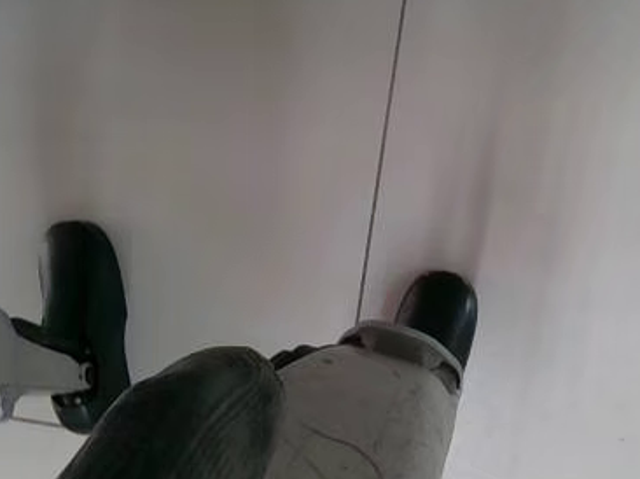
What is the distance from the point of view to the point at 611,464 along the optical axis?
572mm

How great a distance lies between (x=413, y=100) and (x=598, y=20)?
0.545 feet

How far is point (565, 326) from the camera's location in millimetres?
578

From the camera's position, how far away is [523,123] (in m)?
0.582

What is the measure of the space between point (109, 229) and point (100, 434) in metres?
0.611

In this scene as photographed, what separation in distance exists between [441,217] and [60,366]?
0.330 m

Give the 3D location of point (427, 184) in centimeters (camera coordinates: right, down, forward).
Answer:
(9.3, -4.7, 60.0)

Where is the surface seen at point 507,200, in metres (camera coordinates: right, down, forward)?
(0.159, -0.034, 0.586)

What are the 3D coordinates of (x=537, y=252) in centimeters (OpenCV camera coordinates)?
(18.5, 1.1, 58.2)

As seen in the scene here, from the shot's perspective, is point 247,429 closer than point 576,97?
Yes

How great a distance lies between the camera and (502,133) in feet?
1.923

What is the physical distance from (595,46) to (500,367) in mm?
281

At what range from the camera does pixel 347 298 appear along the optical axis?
2.023 ft

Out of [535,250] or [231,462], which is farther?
[535,250]

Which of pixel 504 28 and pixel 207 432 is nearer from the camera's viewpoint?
pixel 207 432

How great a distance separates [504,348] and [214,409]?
21.28 inches

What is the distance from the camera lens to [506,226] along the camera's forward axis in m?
0.587

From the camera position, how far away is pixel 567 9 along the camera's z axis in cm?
57.3

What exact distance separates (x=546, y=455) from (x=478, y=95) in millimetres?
315

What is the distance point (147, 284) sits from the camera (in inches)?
25.86

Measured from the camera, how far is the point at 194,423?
78 mm
